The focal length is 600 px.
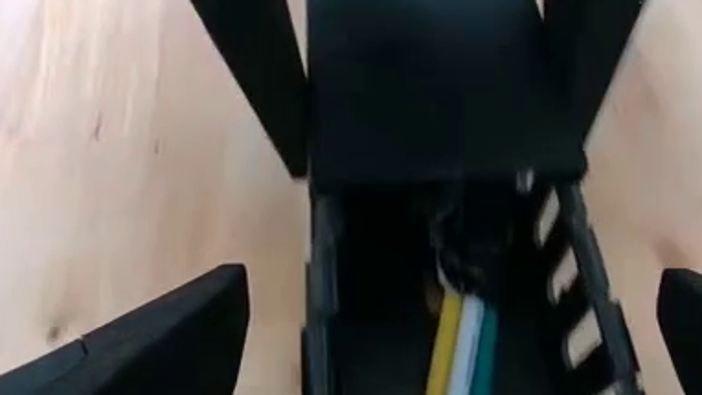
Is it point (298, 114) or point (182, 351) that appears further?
point (298, 114)

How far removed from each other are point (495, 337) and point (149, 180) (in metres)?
0.10

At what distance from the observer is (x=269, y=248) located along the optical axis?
0.508 feet

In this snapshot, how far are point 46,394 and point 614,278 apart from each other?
0.413 ft

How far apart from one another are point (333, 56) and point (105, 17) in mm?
114

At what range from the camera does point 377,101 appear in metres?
0.12

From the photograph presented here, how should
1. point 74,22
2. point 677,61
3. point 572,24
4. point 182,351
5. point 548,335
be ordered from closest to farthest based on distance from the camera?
point 182,351 → point 572,24 → point 548,335 → point 677,61 → point 74,22

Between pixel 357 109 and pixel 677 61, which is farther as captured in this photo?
pixel 677 61

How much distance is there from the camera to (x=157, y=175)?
0.556ft

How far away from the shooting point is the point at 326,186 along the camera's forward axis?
11.1cm

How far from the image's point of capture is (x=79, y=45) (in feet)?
0.65

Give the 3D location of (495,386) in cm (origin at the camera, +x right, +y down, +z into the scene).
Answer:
(3.2, 4.2, 13.1)

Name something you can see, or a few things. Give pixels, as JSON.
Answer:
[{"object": "uncovered duct", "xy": [324, 392]}]

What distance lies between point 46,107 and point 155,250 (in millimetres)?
64

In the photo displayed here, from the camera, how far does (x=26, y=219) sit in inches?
6.47

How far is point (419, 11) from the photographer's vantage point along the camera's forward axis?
13.2cm

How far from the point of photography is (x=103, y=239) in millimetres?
159

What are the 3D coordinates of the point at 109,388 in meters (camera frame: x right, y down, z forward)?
(-0.026, 0.020, 0.066)
